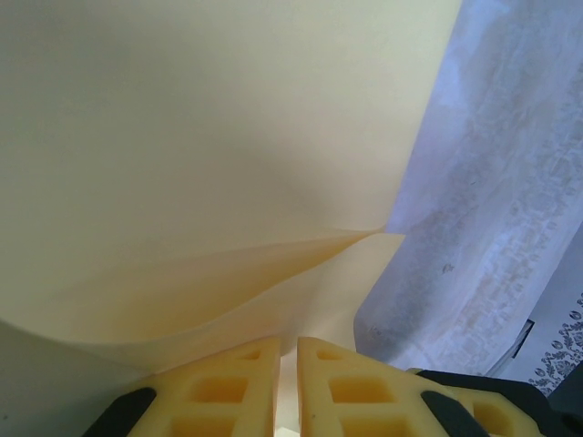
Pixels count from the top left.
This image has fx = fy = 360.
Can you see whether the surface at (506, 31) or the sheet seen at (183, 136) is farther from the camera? The surface at (506, 31).
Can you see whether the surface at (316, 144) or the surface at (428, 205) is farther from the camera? The surface at (428, 205).
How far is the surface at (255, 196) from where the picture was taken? 6.8 centimetres.
